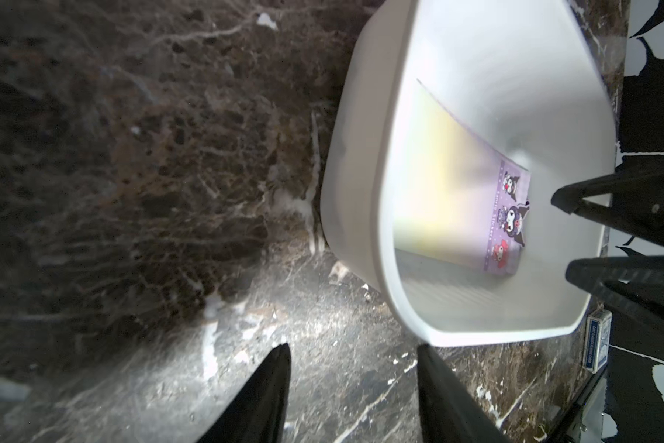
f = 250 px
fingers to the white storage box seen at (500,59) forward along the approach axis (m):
0.11
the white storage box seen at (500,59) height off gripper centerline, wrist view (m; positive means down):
-0.10
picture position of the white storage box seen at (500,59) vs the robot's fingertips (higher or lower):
higher
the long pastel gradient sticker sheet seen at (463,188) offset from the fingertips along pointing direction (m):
0.12
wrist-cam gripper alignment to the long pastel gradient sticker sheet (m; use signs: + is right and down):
+0.09, -0.02
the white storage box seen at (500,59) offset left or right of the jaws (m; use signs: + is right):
+0.09
